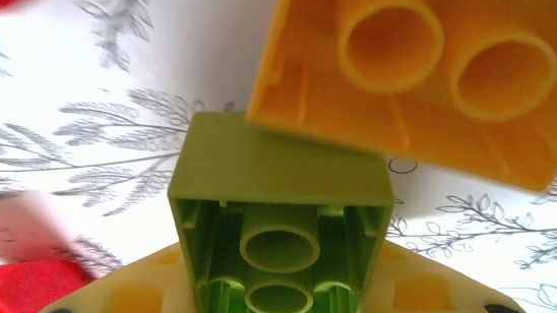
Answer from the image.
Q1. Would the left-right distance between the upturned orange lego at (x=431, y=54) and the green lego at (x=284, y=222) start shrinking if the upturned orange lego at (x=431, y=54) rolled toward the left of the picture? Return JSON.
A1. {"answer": "yes"}

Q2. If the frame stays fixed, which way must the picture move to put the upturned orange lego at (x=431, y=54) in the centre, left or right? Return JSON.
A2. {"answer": "left"}

